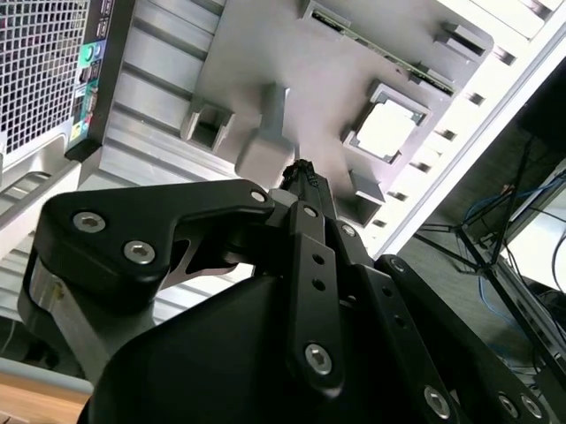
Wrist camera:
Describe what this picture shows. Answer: A black robotic gripper reaches over a grey plate with several raised holders on a slotted metal work surface, with a computer case at the upper left and cables on the right.
What depth would a depth sensor at the camera report for the point at pixel <386, 131>, in millimetres? Return JSON. Answer: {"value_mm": 321}
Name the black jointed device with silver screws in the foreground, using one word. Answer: gripper
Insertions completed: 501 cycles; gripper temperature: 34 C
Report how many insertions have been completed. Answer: 501 cycles
Where along the depth axis is the spot at pixel <315, 340>, counting from the camera, in millimetres? Return JSON. Answer: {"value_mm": 69}
which is deeper the spot at pixel <470, 316> or the spot at pixel <519, 141>
Return JSON. Answer: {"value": "spot at pixel <470, 316>"}
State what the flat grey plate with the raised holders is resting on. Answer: a ridged, slotted metal surface
Give me the range from the camera to the spot at pixel <179, 46>. Answer in millimetres. Return JSON. Answer: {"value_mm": 305}
